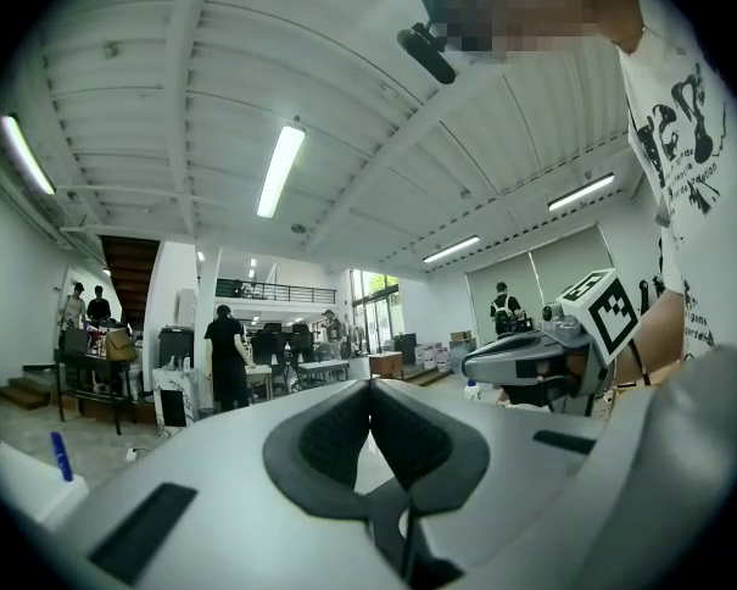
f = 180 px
How far off is the spot at pixel (x=431, y=200) from the spot at pixel (x=275, y=171) in feet?
7.0
In the actual world, the spot at pixel (x=327, y=181) is how far from the spot at pixel (x=255, y=217) in feet?
4.5
Tell me the distance between the spot at pixel (x=524, y=173) and the spot at pixel (x=260, y=388). (Unit: feet)
17.5
The spot at pixel (x=524, y=173) is it farther from camera than the spot at pixel (x=521, y=204)?
No.
Find the distance between the spot at pixel (x=275, y=171) and the camera. (Unit: feet)
4.7
